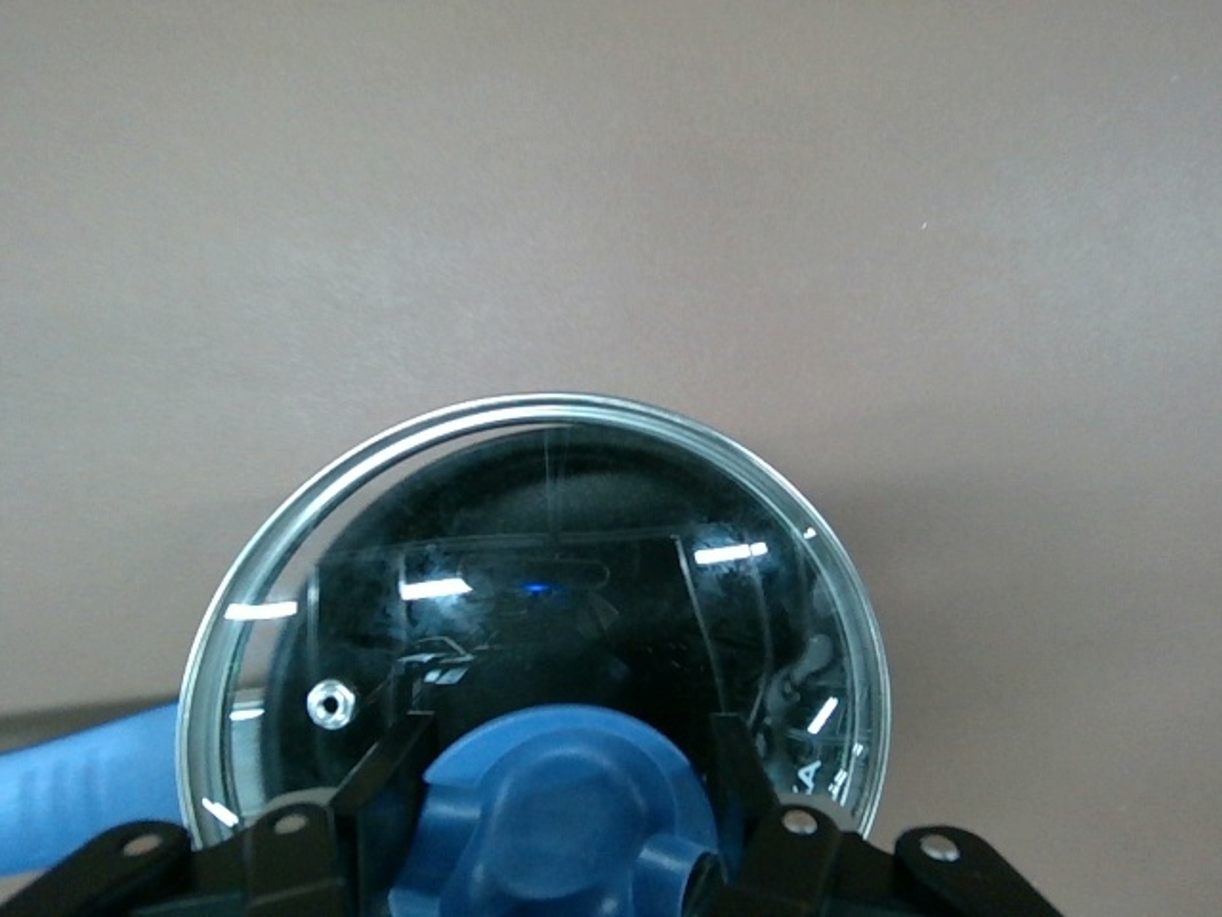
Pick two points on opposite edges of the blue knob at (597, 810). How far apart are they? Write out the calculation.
True size ≈ 5.2 cm
Opposite edges: (421, 810), (711, 810)
Size in pixels = 711 − 421 = 290 px
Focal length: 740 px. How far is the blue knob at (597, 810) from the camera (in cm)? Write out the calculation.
Distance from the camera = focal length × true size / size in pixels = 740 × 5.2 / 290 = 13.3 cm
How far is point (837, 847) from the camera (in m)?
0.109
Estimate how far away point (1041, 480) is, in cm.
29.6
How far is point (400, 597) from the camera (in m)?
0.170
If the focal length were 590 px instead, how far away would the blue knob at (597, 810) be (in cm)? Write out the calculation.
Distance from the camera = focal length × true size / size in pixels = 590 × 5.2 / 290 = 10.6 cm
